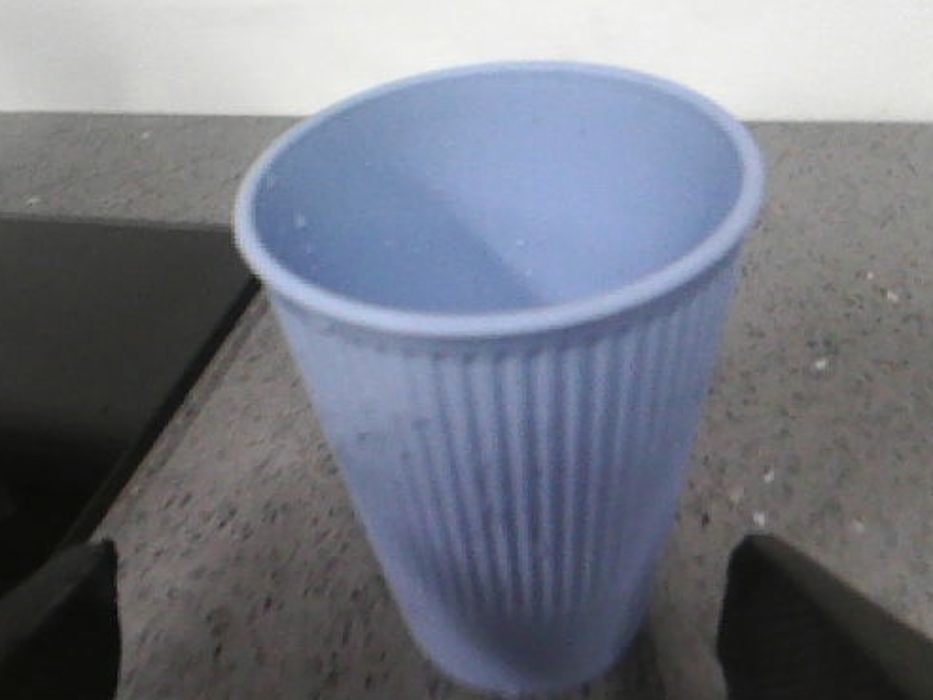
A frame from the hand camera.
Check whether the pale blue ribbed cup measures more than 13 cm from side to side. no
